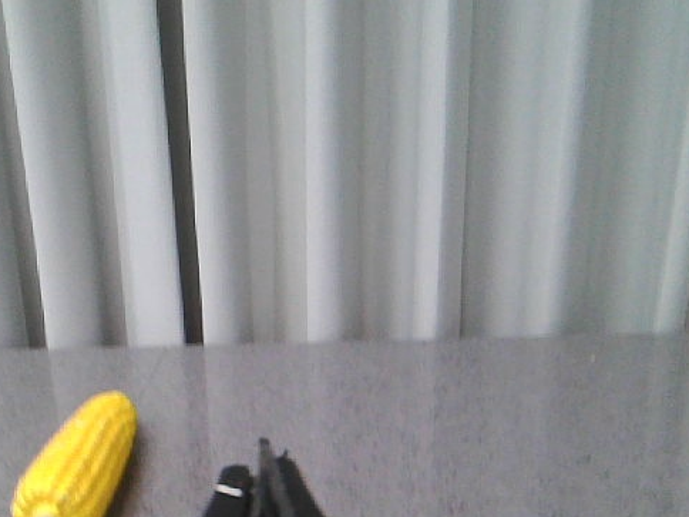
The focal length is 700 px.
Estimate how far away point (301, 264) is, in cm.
72.5
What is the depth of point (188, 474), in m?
0.48
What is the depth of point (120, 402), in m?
0.51
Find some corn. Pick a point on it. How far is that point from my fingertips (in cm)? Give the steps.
Where the fingertips would meet: at (266, 516), depth ≈ 11.7 cm
Corn: at (64, 490), depth ≈ 38.1 cm
Ahead = object depth - fingertip depth = 38.1 - 11.7 = 26.4 cm
Right of the fingertips ≈ -10.3 cm
Down from the fingertips ≈ 5.8 cm
Total distance = √(ahead² + right² + down²) = √(26.4² + (-10.3)² + 5.8²) = 28.9 cm
